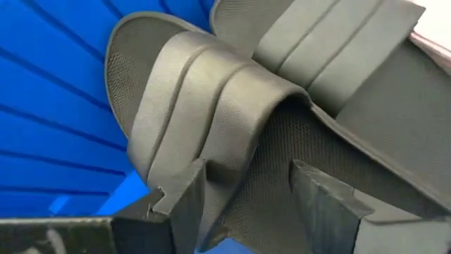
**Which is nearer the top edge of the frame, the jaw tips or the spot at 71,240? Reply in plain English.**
The jaw tips are closer to the top edge than the spot at 71,240.

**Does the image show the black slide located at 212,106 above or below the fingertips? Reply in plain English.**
In the image, the black slide located at 212,106 is above the fingertips.

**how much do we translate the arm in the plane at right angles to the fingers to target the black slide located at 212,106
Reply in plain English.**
Roughly 1.7cm to the left and 2.9cm up.

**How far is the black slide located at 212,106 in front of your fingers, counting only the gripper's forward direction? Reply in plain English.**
Close to 0.7cm.

